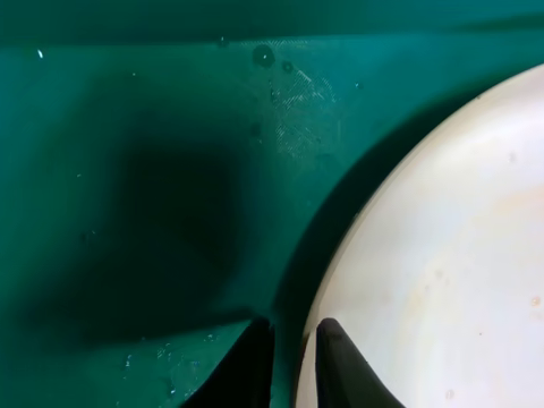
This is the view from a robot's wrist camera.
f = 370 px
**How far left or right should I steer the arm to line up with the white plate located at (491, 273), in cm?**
6.1cm right

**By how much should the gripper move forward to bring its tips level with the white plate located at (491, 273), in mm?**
21mm

